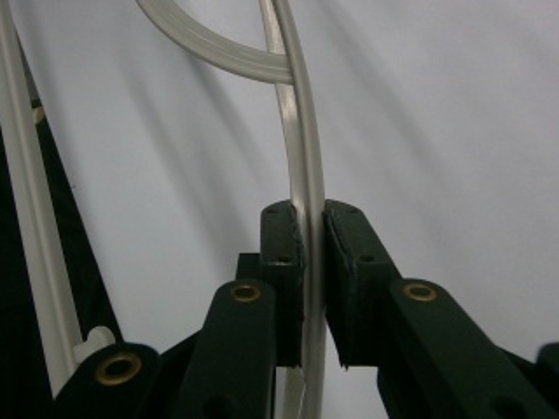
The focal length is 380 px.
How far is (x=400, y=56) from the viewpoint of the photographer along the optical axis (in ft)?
0.740

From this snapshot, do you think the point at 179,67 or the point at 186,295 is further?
the point at 179,67

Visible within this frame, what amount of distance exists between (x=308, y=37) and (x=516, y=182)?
5.67 inches

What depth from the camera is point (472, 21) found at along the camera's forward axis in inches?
9.14

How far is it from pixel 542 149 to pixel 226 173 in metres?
0.169

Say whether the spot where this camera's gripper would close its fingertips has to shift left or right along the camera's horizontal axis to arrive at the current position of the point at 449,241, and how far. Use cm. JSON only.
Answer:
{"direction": "right", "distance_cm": 7.6}

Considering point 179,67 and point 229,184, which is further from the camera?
point 179,67

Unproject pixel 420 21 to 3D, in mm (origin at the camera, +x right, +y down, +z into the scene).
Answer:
(87, -116, 234)

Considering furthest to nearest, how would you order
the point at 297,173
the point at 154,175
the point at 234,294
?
the point at 154,175, the point at 297,173, the point at 234,294

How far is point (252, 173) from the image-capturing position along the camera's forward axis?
20.3cm

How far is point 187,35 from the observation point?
95mm

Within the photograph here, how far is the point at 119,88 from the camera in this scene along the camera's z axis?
0.224 m

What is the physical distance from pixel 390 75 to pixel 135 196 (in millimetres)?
159

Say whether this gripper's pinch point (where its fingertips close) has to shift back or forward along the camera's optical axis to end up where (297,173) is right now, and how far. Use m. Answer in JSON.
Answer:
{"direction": "back", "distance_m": 0.018}

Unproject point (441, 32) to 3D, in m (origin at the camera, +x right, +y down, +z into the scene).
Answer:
(0.098, -0.108, 0.230)

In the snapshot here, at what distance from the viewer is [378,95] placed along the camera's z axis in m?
0.217

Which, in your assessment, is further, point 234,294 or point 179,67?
point 179,67

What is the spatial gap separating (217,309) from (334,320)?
0.030m

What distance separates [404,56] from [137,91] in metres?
0.160

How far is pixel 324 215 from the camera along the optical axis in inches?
3.65

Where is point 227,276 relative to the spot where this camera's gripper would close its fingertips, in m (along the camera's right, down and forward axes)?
(-0.033, 0.026, 0.072)

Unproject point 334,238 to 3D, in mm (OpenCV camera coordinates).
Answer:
(12, 6, 84)

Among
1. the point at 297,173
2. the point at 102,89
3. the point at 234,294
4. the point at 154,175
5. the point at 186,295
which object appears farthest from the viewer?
the point at 102,89

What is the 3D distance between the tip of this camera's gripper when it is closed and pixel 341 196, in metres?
0.089

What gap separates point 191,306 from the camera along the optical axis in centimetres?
17.9

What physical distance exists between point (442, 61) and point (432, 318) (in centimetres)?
20.4

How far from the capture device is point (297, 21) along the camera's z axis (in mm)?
237
